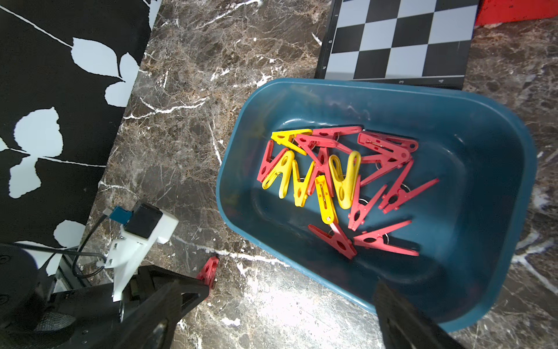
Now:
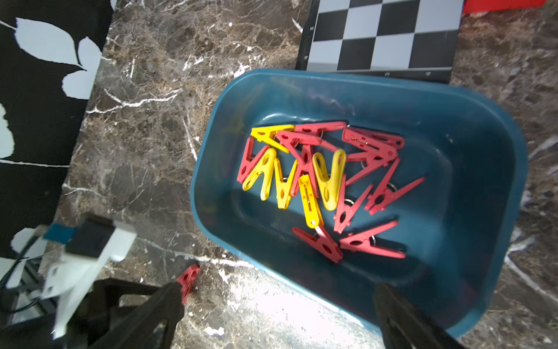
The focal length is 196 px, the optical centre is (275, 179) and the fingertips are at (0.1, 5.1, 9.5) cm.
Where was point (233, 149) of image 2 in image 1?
[254, 151]
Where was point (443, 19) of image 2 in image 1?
[455, 31]
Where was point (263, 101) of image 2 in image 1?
[284, 108]
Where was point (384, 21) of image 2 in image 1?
[398, 33]
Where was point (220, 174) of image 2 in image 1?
[242, 174]
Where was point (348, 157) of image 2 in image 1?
[362, 159]
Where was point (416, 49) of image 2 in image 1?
[430, 59]
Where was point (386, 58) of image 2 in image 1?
[400, 67]
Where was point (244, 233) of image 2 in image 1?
[263, 228]
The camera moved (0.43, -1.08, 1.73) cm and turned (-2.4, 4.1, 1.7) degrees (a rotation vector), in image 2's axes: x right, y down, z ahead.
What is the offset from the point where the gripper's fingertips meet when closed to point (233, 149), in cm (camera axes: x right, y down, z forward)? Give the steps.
Same point in image 1: (254, 151)
Lens distortion: small
Without the rotation = (254, 151) rotated by (2.4, -4.1, -1.7) degrees = (239, 143)
Parallax in x = 239 - 233 = 6 px, too small to triangulate
Depth by eye ≈ 24.5 cm
Right of the camera ≈ -5.3 cm
Down from the camera ≈ -3.5 cm
Offset = (right, down, depth) - fingertips = (-5.3, -3.5, 24.5) - (0.1, 5.1, 9.5) = (-5.4, -8.6, 15.0) cm
Is that point where the fingertips would close? no
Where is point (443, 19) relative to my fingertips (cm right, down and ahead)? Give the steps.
Same point in image 1: (455, 31)
Lens distortion: small
Without the rotation = (455, 31) rotated by (2.4, -4.1, -1.7) degrees = (432, 22)
Parallax in x = 432 - 443 = -11 px
Pixels from centre = 432 - 275 = 157 px
Depth = (focal length * move right - pixels from centre * move ahead) / parallax = (196 * 0.43 - 157 * 1.73) / (-11) = (84.28 - 271.61) / (-11) = -187.33 / (-11) = 17.0 cm
Right of the camera ≈ 14.5 cm
Down from the camera ≈ -13.0 cm
Offset = (right, down, depth) - fingertips = (14.5, -13.0, 17.0) - (0.1, 5.1, 9.5) = (14.4, -18.1, 7.5) cm
Is that point where the fingertips would close? no
